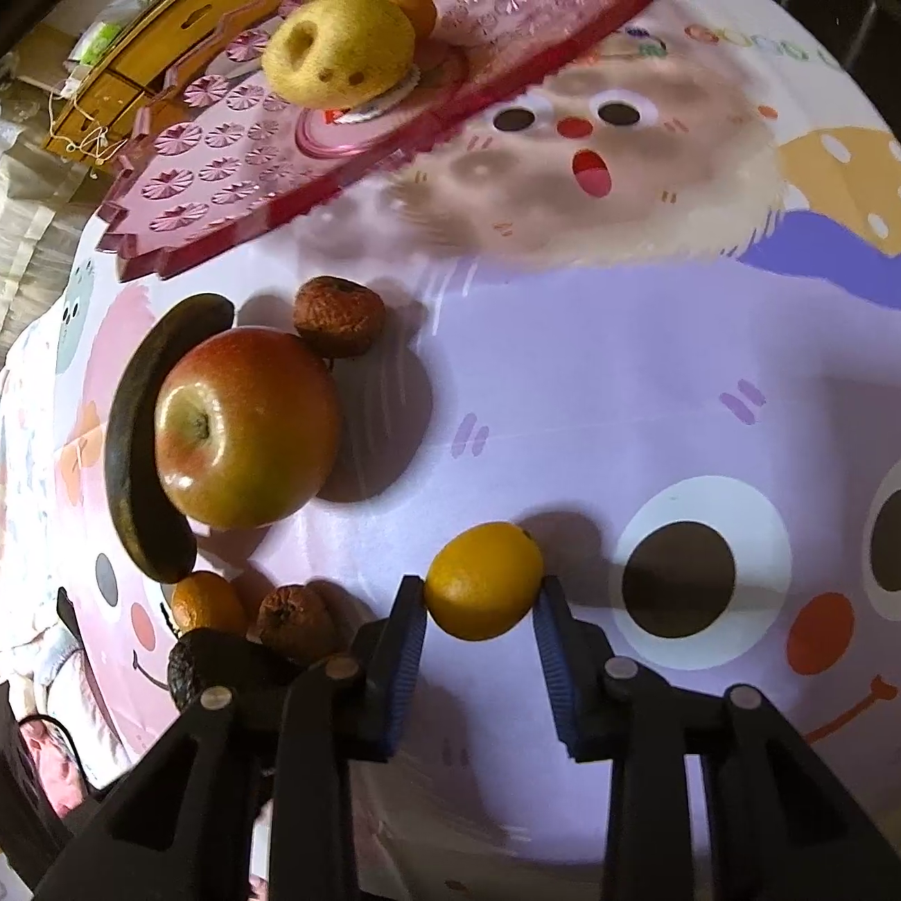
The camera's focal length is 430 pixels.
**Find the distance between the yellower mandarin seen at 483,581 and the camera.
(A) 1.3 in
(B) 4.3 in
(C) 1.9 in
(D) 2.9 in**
B

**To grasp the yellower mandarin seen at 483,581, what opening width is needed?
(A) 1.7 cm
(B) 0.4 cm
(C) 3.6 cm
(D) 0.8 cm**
C

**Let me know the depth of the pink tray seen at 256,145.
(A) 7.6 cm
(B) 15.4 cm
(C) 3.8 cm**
B

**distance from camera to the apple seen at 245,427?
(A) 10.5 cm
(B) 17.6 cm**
A

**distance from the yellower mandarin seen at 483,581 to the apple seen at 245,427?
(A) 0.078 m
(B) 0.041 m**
A

